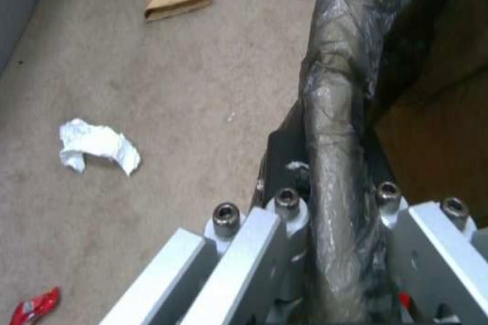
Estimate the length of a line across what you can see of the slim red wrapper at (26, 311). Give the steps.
True size ≈ 3.6 cm
Edges: (19, 303), (35, 321)
Apparent size = √((35 − 19)² + (321 − 303)²) = 24 px
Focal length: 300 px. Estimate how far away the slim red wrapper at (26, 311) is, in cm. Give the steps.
Depth = focal length × true size ÷ apparent size = 300 × 3.6 ÷ 24 = 45.0 cm
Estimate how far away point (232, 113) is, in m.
0.691
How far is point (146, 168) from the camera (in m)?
0.593
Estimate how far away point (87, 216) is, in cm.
53.7
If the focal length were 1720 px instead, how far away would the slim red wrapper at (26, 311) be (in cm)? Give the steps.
Depth = focal length × true size ÷ apparent size = 1720 × 3.6 ÷ 24 = 258.0 cm
